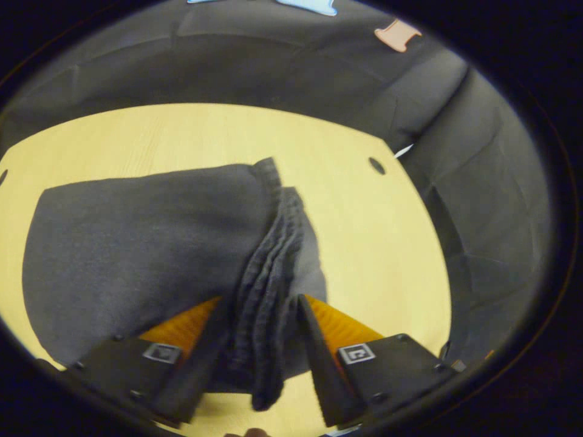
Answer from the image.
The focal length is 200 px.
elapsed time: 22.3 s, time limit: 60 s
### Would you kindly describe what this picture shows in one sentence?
A gripper with black and orange fingers is holding the layered edge of a dark grey folded fabric item on a pale wooden table, with dark sheeting behind it.

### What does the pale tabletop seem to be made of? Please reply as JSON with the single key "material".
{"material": "wood or wood-effect laminate"}

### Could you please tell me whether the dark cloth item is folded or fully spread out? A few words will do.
Folded, with layered edges

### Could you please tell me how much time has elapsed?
The elapsed time is 22.3 s.

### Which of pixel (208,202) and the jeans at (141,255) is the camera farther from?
pixel (208,202)

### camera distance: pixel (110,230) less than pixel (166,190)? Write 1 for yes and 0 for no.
1

